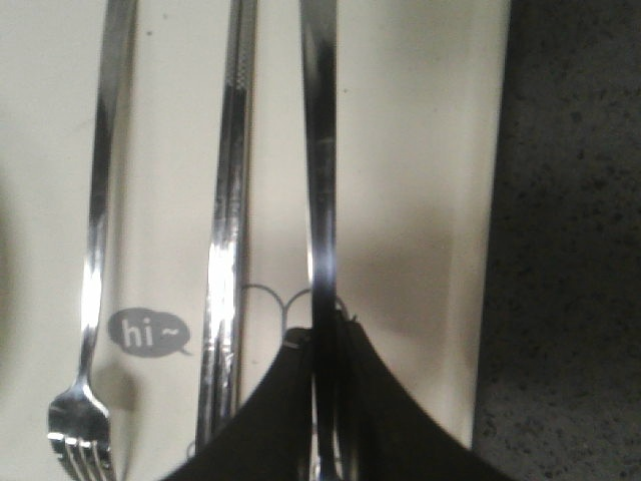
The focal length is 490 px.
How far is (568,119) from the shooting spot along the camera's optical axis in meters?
0.15

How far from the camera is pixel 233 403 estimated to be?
0.18 m

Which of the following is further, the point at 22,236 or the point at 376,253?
the point at 22,236

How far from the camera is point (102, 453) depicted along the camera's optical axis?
173mm

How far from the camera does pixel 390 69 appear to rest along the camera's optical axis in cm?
15.5

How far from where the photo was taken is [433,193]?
0.16 m

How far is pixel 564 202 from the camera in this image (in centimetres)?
15.1

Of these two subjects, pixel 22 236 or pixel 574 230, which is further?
pixel 22 236

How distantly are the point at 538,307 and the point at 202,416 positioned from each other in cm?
12.1

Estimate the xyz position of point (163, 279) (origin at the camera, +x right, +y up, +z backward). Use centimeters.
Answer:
(-5.5, -1.8, -17.6)

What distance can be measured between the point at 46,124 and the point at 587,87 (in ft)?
0.59

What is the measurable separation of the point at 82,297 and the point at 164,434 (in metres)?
0.06

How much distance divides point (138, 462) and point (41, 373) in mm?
50

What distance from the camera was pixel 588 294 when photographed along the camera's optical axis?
6.01 inches

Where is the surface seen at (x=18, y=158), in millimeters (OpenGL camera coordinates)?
(-109, 25, -181)

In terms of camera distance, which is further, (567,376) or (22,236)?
(22,236)

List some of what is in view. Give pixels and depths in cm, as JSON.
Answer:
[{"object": "chopsticks", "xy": [228, 230], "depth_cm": 17.0}, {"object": "spoon", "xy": [322, 180], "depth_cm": 10.6}, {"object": "fork", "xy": [97, 250], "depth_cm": 17.9}]

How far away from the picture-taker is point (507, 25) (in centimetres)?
14.4
